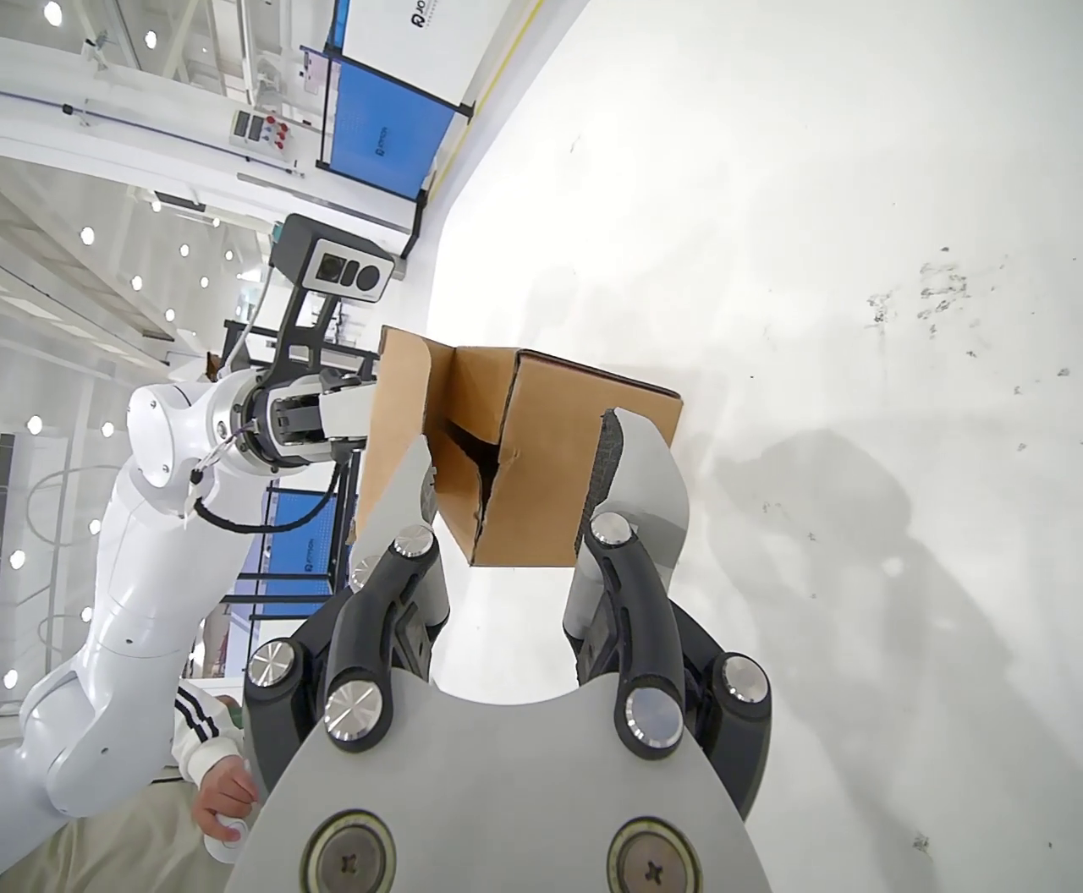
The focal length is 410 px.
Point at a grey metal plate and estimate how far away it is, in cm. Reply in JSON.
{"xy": [494, 798], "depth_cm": 5.0}
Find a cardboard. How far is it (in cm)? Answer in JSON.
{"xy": [509, 423], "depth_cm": 14.2}
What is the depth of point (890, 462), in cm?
10.4
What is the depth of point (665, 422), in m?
0.17
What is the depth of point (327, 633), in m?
0.08
